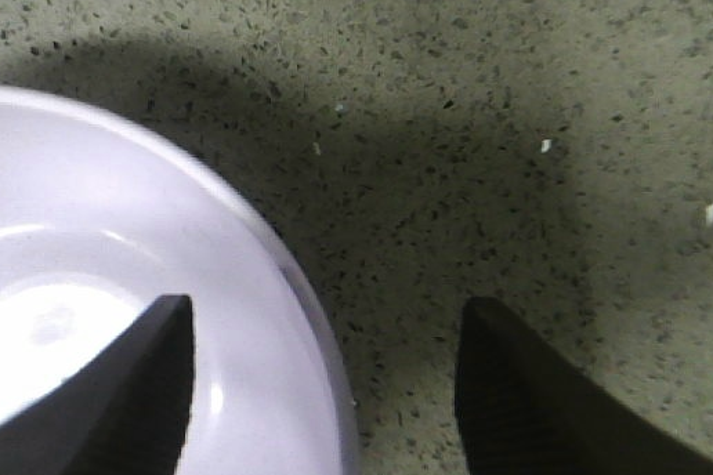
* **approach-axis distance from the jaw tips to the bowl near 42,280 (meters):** 0.043
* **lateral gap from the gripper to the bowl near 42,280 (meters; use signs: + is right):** -0.068
